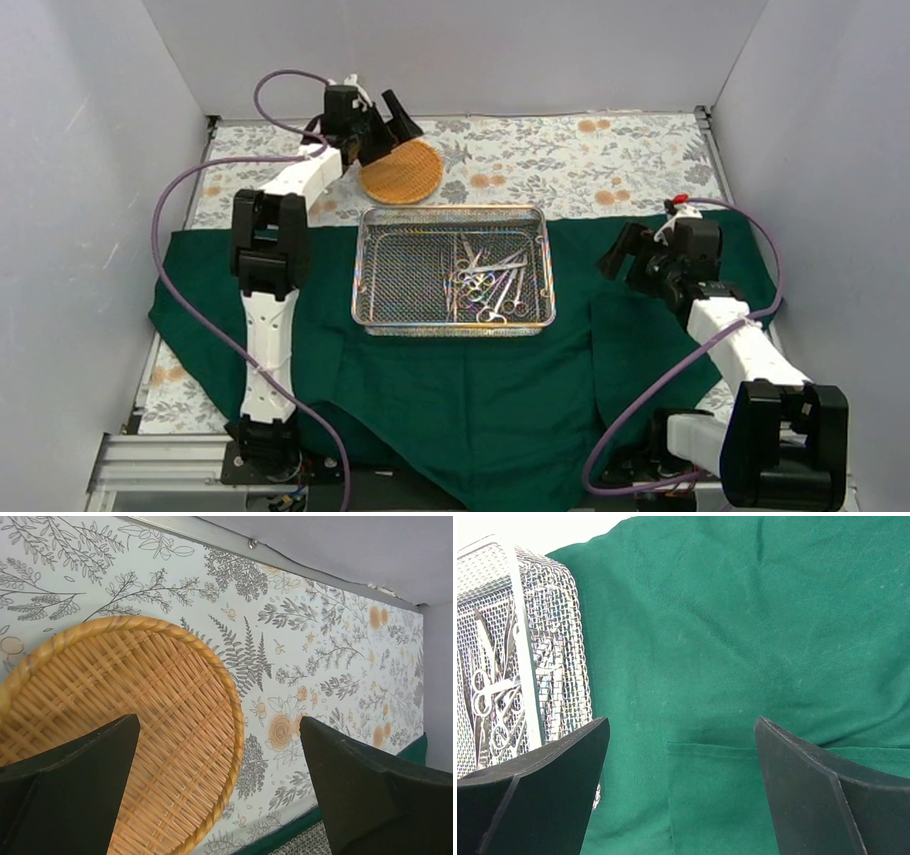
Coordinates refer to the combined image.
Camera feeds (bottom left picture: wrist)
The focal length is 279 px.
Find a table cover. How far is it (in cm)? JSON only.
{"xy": [318, 658], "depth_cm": 35.4}
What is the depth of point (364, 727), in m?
0.437
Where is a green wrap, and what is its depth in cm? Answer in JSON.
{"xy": [283, 837], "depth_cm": 30.6}
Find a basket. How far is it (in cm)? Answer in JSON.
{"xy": [106, 700], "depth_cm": 17.9}
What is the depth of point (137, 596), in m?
0.204
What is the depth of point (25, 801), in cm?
6.4
